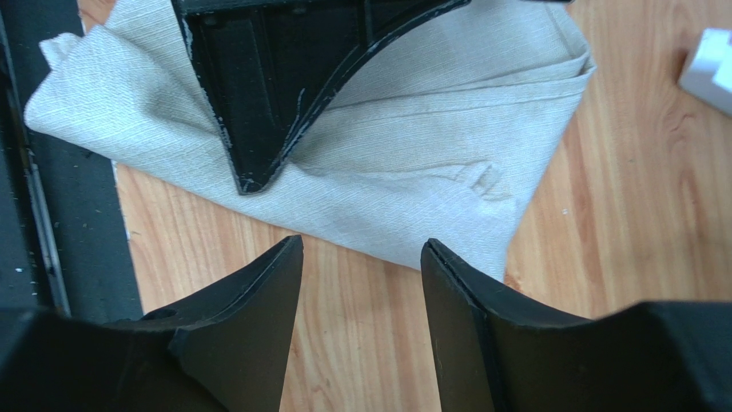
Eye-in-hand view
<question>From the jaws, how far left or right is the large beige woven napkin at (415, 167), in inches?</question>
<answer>right by 1.2 inches</answer>
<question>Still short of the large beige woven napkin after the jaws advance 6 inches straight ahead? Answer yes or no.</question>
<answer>no</answer>
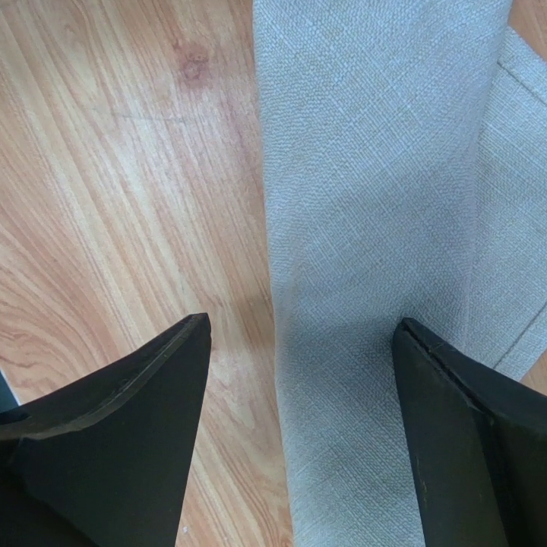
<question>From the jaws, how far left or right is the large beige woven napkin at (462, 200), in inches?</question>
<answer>right by 1.9 inches</answer>
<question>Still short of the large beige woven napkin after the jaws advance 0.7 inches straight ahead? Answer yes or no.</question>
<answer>yes</answer>
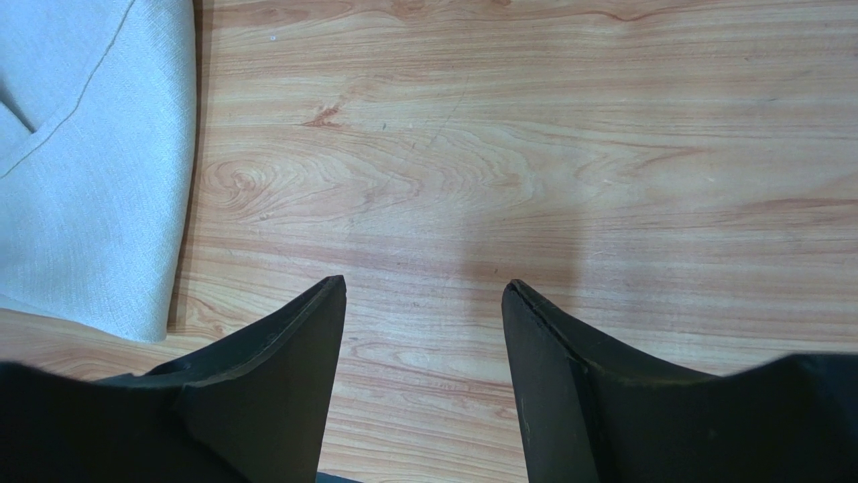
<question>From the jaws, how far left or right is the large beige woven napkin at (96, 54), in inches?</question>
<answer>left by 8.7 inches</answer>
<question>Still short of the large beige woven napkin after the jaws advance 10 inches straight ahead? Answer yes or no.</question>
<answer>no</answer>
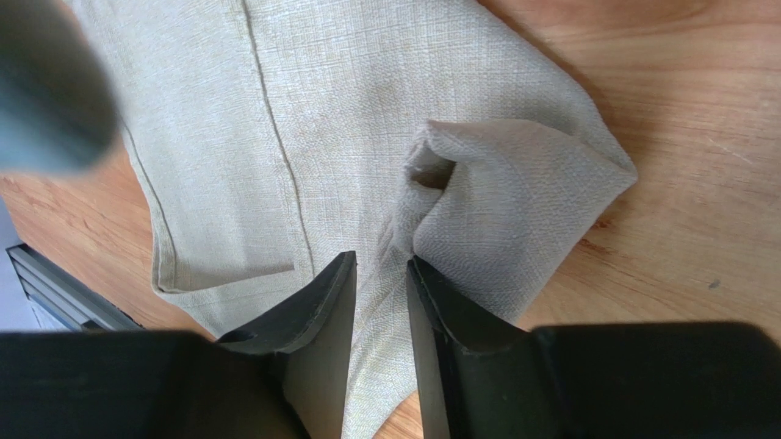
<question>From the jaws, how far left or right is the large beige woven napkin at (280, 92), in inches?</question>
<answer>left by 1.7 inches</answer>
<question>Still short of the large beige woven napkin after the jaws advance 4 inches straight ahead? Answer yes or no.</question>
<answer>no</answer>
